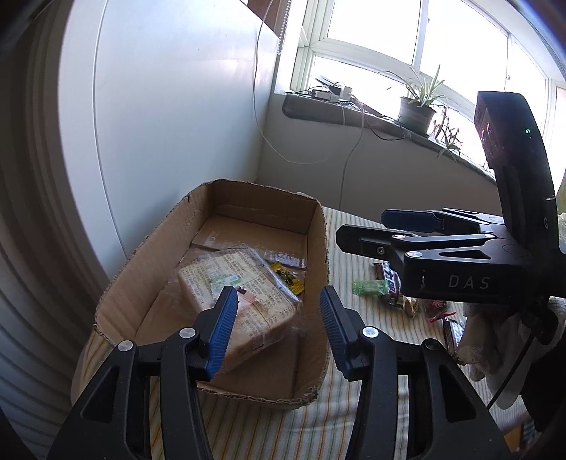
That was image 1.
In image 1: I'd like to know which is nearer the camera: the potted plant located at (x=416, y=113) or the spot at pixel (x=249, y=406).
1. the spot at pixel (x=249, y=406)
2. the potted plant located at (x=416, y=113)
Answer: 1.
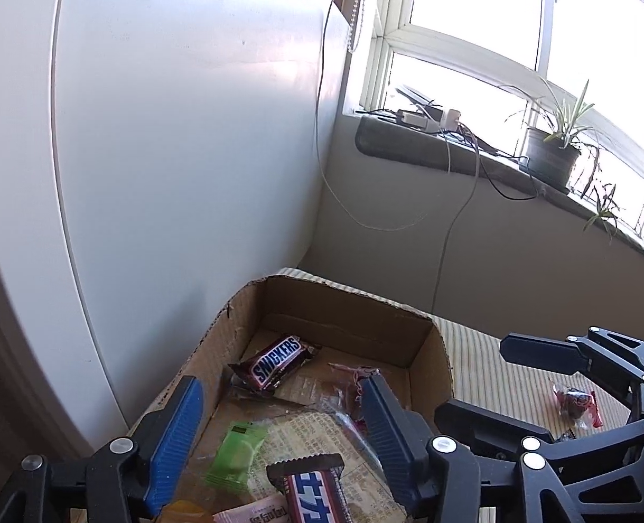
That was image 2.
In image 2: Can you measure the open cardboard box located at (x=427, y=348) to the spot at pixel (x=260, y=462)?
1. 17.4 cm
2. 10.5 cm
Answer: 1.
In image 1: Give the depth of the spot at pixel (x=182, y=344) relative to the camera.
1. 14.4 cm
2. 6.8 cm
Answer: 2.
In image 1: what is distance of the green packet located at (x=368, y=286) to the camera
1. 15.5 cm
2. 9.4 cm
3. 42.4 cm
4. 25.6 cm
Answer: 4.
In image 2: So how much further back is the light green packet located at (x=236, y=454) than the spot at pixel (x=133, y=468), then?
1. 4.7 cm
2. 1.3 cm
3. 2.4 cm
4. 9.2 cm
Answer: 4.
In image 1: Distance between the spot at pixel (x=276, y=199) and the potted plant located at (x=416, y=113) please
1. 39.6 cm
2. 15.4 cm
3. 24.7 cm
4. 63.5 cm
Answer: 4.
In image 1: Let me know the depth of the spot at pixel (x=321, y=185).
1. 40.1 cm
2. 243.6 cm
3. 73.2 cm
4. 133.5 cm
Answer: 3.
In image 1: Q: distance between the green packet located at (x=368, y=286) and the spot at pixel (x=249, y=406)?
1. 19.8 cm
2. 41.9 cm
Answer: 1.
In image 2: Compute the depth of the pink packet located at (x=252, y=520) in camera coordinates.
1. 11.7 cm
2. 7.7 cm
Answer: 1.
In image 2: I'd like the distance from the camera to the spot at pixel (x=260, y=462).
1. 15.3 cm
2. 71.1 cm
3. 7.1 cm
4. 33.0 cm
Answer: 1.
